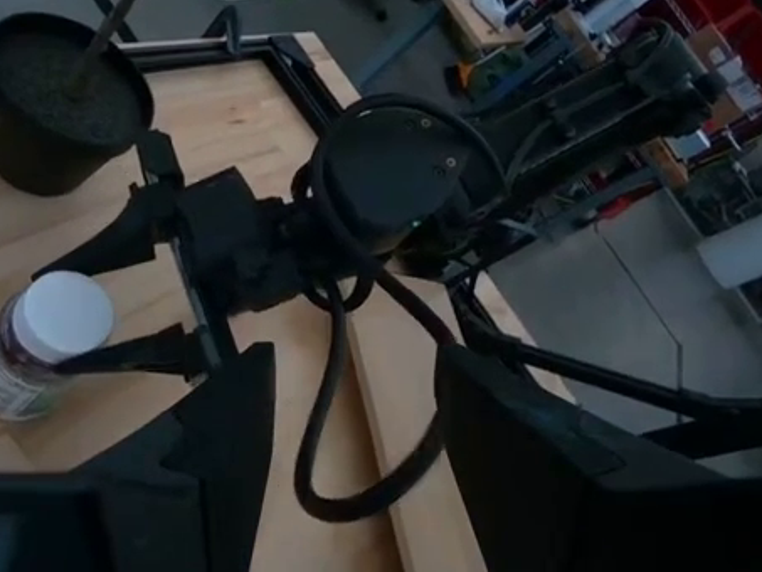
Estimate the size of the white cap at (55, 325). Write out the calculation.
True size ≈ 5.0 cm
Edge pixels: (29, 352), (96, 284)
Apparent size = sqrt((96 - 29)^2 + (352 - 284)^2) = 95 px
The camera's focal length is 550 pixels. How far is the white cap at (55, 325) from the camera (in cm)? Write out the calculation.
Distance from the camera = focal length * true size / apparent size = 550 * 5.0 / 95 = 28.9 cm
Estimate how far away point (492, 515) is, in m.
0.081
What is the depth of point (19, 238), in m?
0.417
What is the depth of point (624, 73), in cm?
38.0
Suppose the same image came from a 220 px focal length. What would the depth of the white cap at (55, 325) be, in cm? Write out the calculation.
Distance from the camera = focal length * true size / apparent size = 220 * 5.0 / 95 = 11.6 cm
